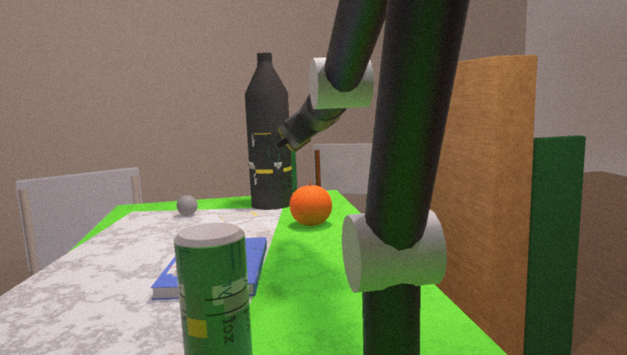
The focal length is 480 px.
Going straight from pixel [436, 241] to the card at [242, 215] covers 0.658 meters.
Going straight from the bottle at [264, 137] to the ball at [187, 205] covers 0.198 meters.
Going straight from pixel [294, 147] to pixel [555, 164] covers 1.521 meters.
Going straight from pixel [355, 285] to pixel [53, 249] covers 1.768 meters.
